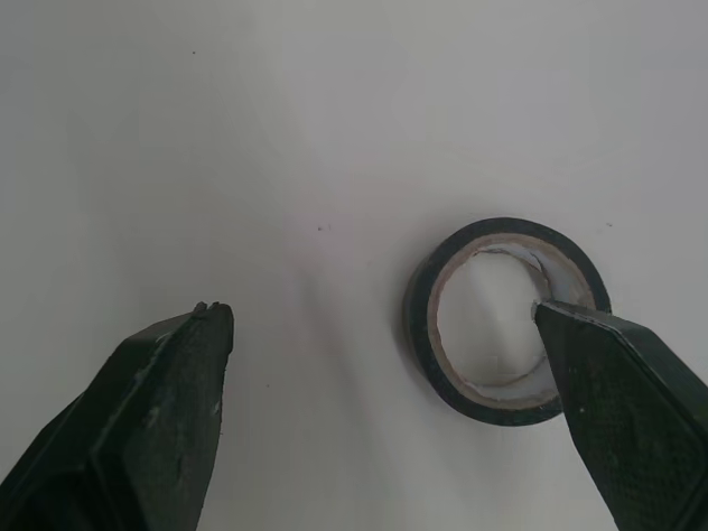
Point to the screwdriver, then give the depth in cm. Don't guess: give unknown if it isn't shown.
unknown

